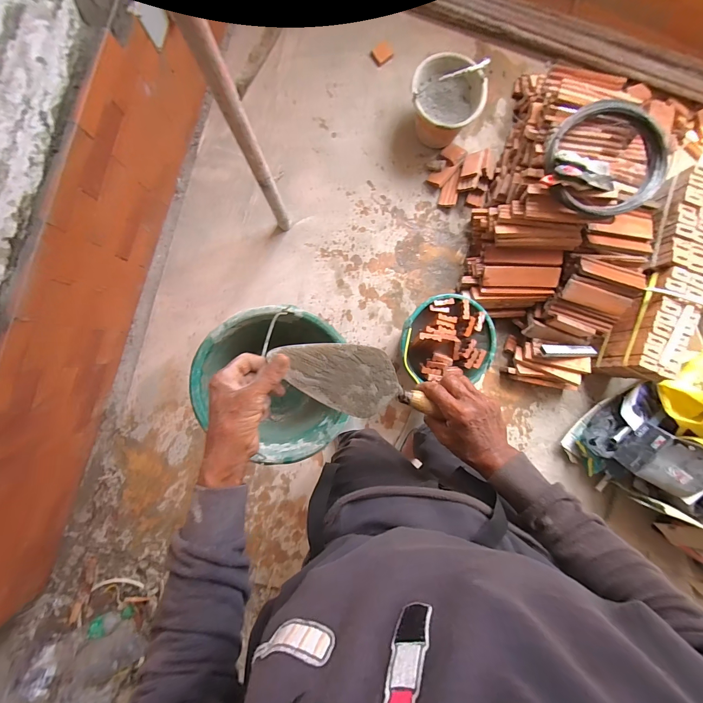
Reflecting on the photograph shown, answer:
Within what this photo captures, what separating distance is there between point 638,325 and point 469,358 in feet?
1.903

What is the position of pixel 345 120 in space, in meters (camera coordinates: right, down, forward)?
(-0.022, -0.821, 1.170)

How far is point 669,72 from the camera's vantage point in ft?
3.899

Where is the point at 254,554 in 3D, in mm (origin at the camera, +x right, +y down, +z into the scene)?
(-342, 713, 1157)

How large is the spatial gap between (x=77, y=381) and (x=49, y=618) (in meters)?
0.823

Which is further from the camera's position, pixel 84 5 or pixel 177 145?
pixel 177 145

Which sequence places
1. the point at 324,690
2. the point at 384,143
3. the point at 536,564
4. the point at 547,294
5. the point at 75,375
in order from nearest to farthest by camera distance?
the point at 324,690 < the point at 536,564 < the point at 75,375 < the point at 547,294 < the point at 384,143

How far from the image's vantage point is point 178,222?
113.1 cm

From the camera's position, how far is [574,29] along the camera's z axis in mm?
1148

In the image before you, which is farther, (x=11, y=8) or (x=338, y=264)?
(x=338, y=264)

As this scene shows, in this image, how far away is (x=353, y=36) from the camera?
3.734 feet

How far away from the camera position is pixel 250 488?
1.159 meters

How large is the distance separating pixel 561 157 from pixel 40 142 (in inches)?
47.77

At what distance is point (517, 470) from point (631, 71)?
5.314ft

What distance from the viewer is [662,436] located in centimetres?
100.5

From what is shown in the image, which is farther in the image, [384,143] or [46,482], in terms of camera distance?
[384,143]

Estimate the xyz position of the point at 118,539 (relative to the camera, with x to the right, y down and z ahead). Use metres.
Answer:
(-0.789, 0.635, 1.114)

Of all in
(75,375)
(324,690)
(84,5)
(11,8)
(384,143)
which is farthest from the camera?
(384,143)

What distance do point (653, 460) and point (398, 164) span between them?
1280 millimetres

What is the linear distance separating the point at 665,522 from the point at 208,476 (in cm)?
147.5

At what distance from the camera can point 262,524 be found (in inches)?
45.60

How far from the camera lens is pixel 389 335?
120.3 cm

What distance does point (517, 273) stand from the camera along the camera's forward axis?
1.052 m
